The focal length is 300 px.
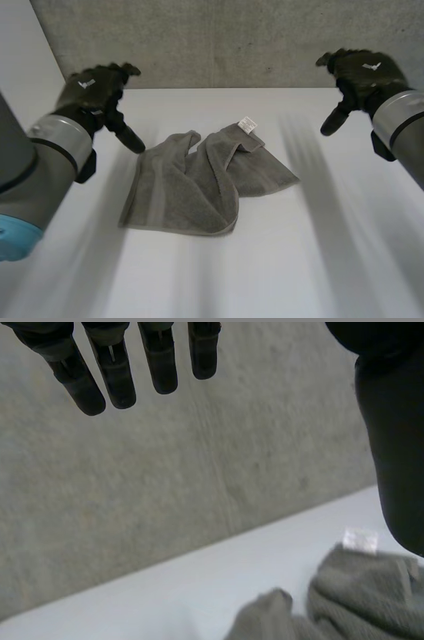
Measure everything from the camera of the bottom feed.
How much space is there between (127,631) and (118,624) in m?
0.03

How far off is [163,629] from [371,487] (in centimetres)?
64.7

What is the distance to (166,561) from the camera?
0.69 m

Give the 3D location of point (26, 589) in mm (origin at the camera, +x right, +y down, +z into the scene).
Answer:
(-392, 230, 626)

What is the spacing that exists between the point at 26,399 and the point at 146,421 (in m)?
0.23

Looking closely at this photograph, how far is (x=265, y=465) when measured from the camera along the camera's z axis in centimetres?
73.6

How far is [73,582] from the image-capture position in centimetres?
64.8

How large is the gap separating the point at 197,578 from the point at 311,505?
36.5 centimetres

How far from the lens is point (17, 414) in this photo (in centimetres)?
58.8

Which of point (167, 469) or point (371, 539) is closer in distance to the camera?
point (371, 539)

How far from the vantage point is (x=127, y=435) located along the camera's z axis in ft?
2.12

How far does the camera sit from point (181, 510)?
0.69 metres

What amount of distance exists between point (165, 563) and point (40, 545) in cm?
26.4

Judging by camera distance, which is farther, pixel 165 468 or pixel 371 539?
pixel 165 468

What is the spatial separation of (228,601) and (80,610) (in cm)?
29.9

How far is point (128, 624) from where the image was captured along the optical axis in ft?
1.66

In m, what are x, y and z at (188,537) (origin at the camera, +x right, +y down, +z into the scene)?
(-0.056, 0.132, 0.704)

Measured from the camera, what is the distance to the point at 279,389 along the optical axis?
2.367 ft

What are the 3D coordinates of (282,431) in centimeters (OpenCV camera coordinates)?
(17.0, -11.9, 73.6)

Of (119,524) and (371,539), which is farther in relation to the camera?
(119,524)

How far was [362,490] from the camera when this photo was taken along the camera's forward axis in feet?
2.64
